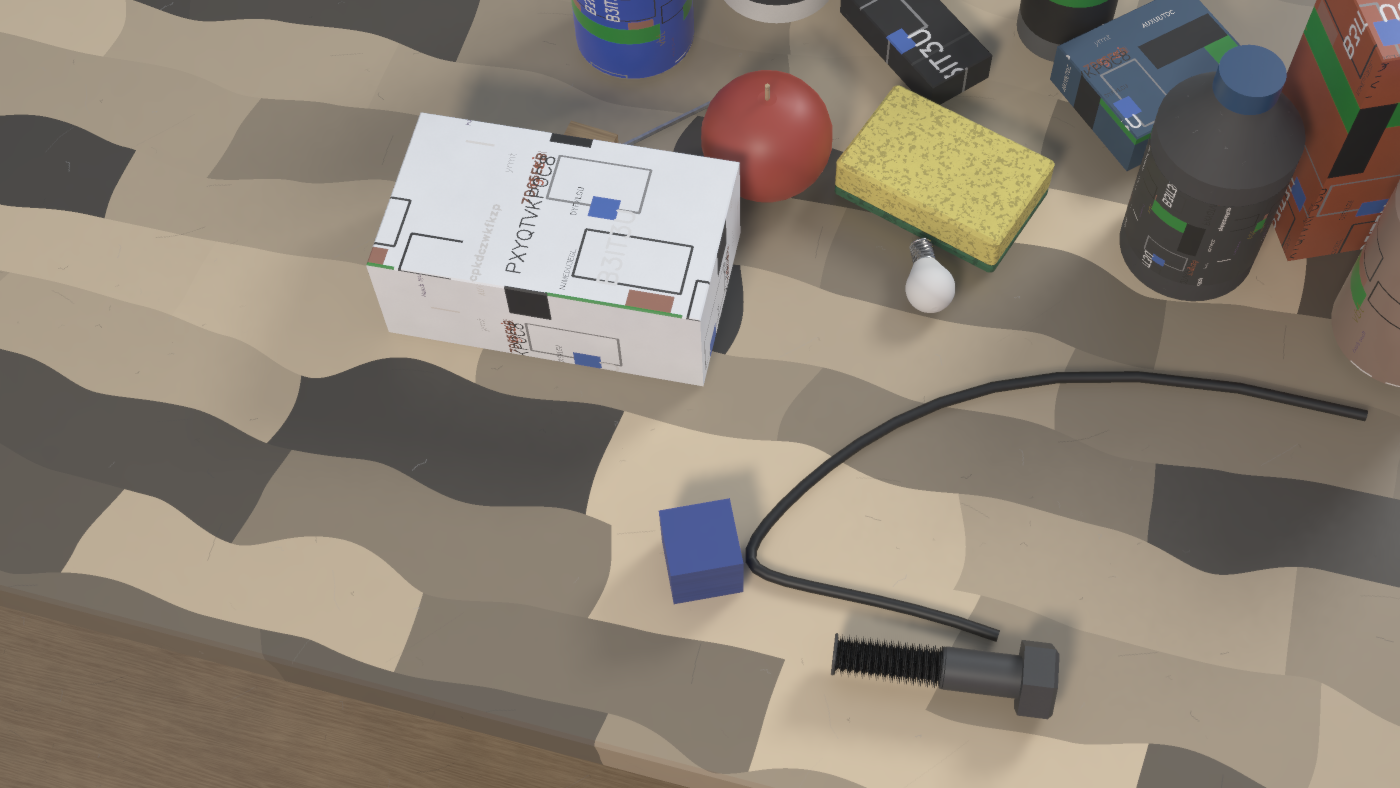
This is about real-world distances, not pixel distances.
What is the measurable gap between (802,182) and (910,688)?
266 millimetres

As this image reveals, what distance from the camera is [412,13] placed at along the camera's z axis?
1.02 metres

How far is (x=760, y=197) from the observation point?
0.93 metres

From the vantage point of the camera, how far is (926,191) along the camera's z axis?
91.9 centimetres

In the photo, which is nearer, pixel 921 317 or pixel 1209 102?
pixel 1209 102

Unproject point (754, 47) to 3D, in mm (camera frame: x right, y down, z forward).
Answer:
(30, -193, 1004)

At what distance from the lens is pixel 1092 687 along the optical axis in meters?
0.82

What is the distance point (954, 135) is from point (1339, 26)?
199mm

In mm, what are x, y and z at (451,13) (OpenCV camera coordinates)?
(-141, -216, 1021)

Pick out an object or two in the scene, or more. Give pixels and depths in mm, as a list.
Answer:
- cube [702,551]: 820 mm

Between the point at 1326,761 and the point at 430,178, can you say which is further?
the point at 430,178

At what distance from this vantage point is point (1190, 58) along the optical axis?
3.133 feet

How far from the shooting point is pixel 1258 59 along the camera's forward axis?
81.3cm

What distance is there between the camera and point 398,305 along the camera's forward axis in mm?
892

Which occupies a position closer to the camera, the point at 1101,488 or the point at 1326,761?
the point at 1326,761

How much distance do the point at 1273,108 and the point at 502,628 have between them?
0.43m

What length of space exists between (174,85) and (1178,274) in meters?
0.55

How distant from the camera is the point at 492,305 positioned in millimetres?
872
